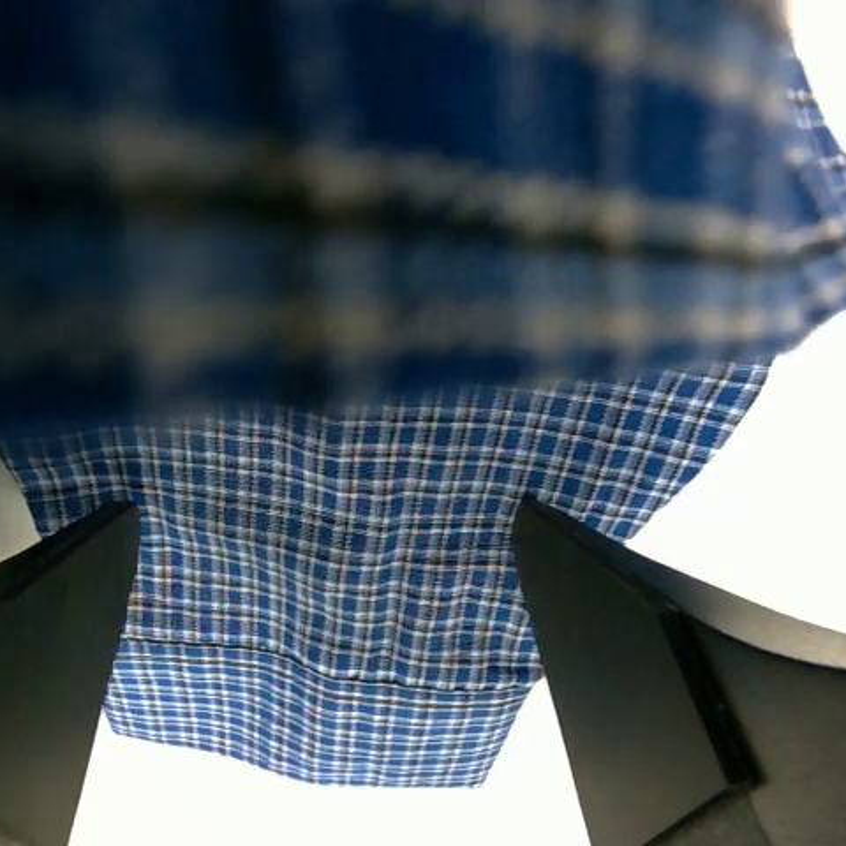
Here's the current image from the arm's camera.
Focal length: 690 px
<question>Left/right offset of the blue check shirt located at x=341, y=529 with respect to the end effector? (Unit: cm) Positive means left.</question>
<answer>-0.4</answer>
